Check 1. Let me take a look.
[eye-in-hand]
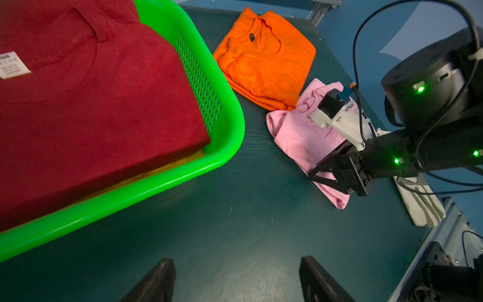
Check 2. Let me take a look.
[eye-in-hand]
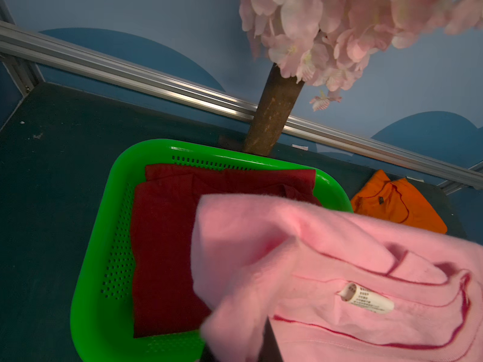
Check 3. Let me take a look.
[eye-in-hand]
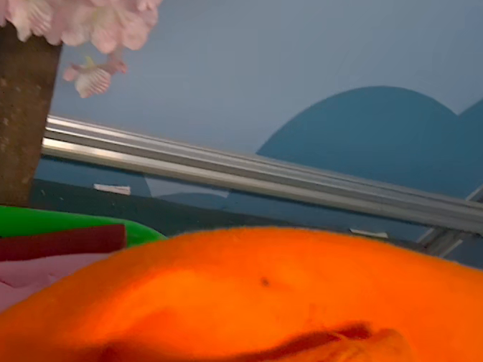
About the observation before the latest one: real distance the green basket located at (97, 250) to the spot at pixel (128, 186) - 0.087m
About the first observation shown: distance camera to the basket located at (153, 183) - 0.142m
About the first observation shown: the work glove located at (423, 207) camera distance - 0.391m
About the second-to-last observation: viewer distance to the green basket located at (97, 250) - 0.207m
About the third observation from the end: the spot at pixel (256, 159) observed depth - 0.300m
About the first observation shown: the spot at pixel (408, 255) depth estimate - 0.346m
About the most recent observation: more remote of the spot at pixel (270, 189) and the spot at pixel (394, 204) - the spot at pixel (394, 204)
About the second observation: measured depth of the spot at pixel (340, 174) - 0.506m
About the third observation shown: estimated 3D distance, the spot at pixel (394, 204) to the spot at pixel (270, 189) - 0.198m
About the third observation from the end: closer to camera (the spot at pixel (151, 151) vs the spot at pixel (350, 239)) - the spot at pixel (151, 151)
